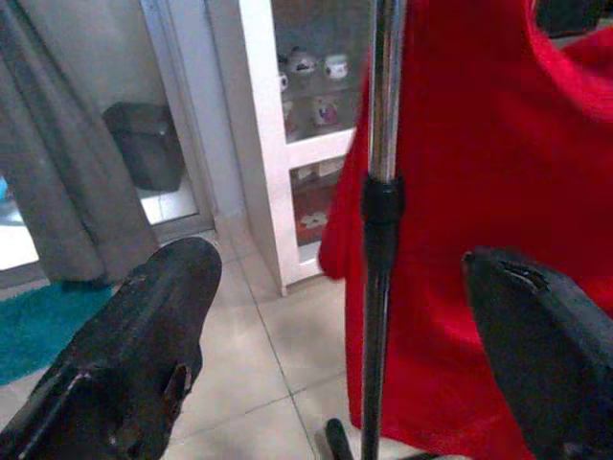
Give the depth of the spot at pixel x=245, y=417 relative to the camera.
89 centimeters.

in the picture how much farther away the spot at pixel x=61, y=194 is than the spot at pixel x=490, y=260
88 centimeters.

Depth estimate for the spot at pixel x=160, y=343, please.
7 centimeters.

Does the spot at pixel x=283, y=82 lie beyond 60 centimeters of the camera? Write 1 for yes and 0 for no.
1

